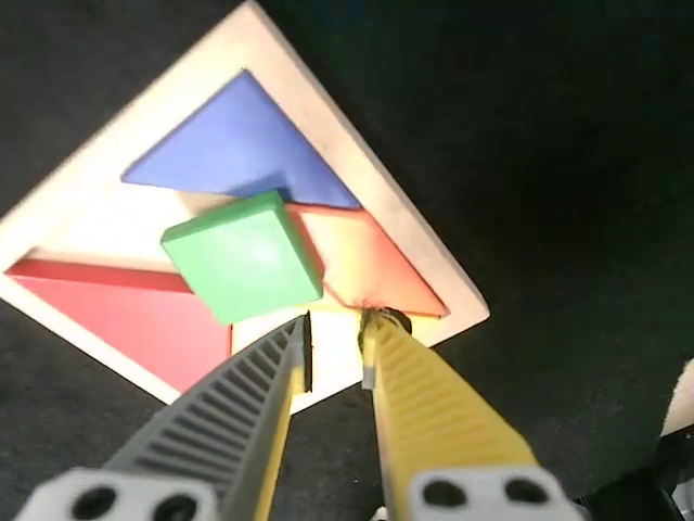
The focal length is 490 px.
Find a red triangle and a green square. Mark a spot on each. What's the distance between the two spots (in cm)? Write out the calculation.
Red triangle: pixel (145, 314), depth ≈ 16.1 cm
Green square: pixel (240, 254), depth ≈ 13.5 cm
Gap in the image plane ≈ 4.1 cm
Depth gap = 16.1 - 13.5 = 2.6 cm
Distance = √(gap in the image plane² + depth gap²) = √(4.1² + 2.6²) = 4.9 cm
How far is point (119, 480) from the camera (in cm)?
7.2
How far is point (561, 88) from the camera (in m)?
0.123
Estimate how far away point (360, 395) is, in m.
0.197
